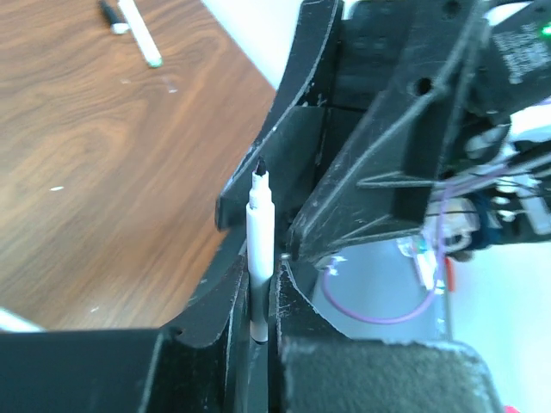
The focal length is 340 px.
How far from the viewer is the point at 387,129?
12.4 cm

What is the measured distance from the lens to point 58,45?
1.134 ft

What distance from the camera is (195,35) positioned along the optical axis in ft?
1.71

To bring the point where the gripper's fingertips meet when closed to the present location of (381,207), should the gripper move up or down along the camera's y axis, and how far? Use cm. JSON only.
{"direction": "up", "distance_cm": 2.5}

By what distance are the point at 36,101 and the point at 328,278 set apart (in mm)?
426

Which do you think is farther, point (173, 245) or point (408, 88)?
point (173, 245)

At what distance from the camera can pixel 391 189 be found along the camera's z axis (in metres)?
0.15

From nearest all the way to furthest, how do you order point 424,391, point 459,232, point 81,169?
point 424,391 < point 81,169 < point 459,232

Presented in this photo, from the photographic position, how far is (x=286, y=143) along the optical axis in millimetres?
147

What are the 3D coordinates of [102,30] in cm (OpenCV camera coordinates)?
(-21.2, -21.3, 39.4)

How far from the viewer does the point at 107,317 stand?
0.932ft

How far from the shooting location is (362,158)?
12.0 cm

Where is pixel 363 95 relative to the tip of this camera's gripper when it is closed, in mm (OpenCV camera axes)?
(49, -80, 16)

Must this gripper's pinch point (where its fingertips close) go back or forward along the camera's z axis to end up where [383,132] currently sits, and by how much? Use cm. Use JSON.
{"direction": "back", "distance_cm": 2.5}

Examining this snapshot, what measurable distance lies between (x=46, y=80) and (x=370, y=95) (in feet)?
1.06

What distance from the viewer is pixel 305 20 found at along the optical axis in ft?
0.54

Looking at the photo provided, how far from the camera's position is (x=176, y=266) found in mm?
350

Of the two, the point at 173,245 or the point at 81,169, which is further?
the point at 173,245

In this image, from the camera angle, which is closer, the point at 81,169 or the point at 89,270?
the point at 89,270

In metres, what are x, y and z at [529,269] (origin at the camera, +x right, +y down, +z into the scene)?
(1.596, 0.389, 2.134)

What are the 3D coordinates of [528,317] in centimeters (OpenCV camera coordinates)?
(147.0, 64.6, 197.2)

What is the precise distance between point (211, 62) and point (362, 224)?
0.47 m

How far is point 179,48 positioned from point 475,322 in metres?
2.40

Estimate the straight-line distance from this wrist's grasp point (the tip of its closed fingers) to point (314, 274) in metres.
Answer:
0.37

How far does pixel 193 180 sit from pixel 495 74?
1.051 ft

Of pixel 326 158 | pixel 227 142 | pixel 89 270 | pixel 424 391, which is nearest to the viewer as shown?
pixel 424 391

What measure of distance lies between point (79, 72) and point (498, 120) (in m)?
0.39
